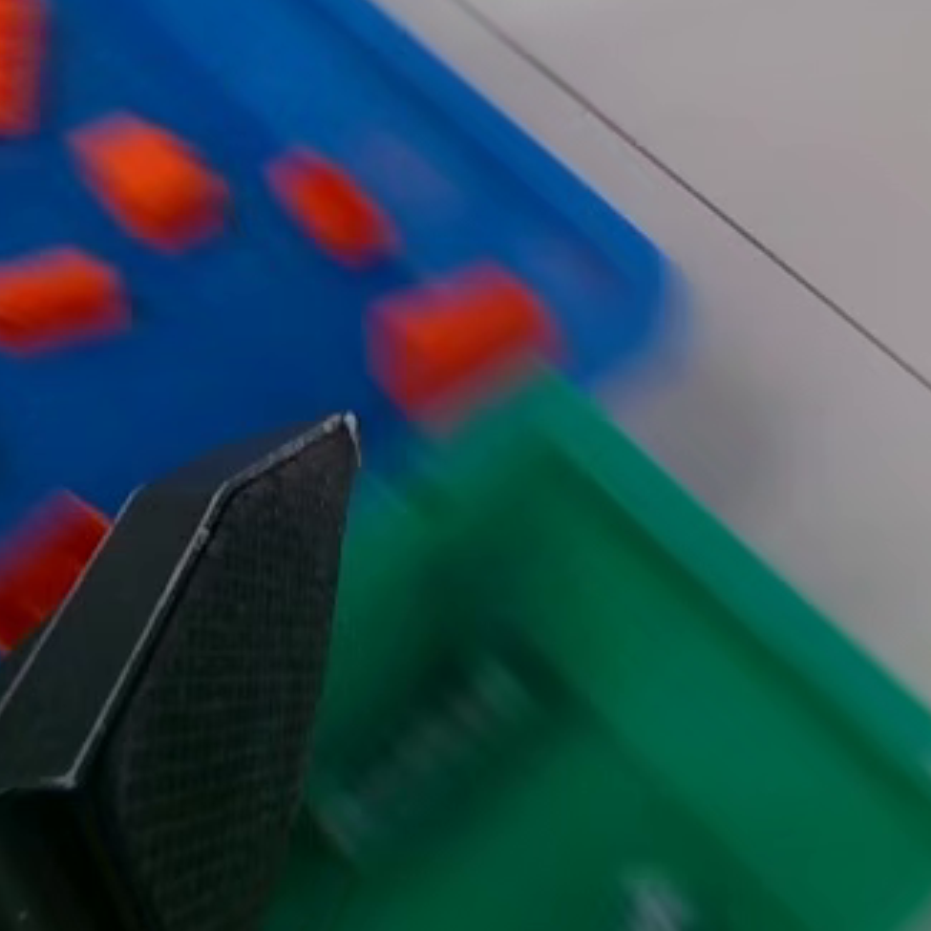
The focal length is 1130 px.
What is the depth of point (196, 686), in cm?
6.6
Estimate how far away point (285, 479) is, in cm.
8.4
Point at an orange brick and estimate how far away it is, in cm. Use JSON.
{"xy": [147, 176], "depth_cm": 29.9}
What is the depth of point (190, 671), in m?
0.07
